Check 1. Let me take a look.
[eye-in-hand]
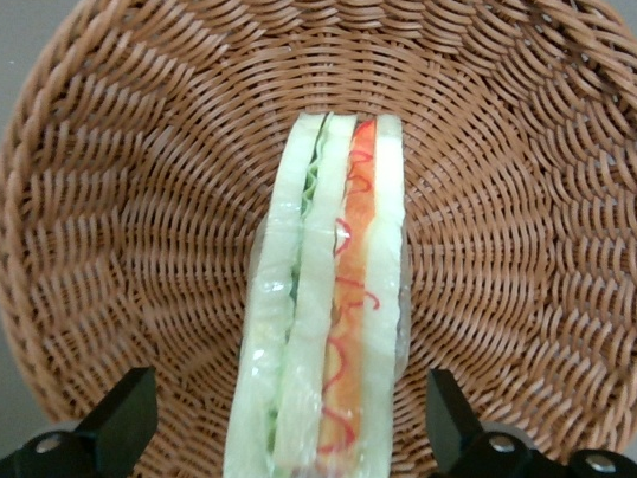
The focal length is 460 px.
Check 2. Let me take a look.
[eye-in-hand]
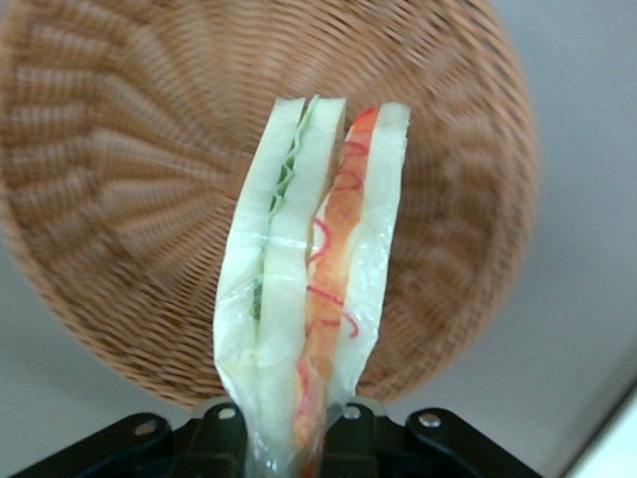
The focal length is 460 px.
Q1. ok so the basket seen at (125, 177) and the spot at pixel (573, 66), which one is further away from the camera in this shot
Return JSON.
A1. {"answer": "basket seen at (125, 177)"}

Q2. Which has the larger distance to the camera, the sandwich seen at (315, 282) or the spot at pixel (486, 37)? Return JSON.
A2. {"answer": "spot at pixel (486, 37)"}

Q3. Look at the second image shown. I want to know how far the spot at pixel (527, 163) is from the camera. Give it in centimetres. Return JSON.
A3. {"answer_cm": 20.9}

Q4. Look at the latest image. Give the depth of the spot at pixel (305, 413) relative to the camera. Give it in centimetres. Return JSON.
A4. {"answer_cm": 11.3}

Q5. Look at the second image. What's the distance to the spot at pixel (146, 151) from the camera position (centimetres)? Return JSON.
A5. {"answer_cm": 28.3}

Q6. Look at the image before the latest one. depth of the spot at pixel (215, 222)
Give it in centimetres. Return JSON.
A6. {"answer_cm": 23.1}

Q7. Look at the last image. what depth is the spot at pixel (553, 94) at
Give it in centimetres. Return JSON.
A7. {"answer_cm": 24.9}

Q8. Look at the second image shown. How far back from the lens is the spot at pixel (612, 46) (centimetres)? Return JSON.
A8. {"answer_cm": 23.7}

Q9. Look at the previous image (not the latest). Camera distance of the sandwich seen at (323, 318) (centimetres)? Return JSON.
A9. {"answer_cm": 14.7}

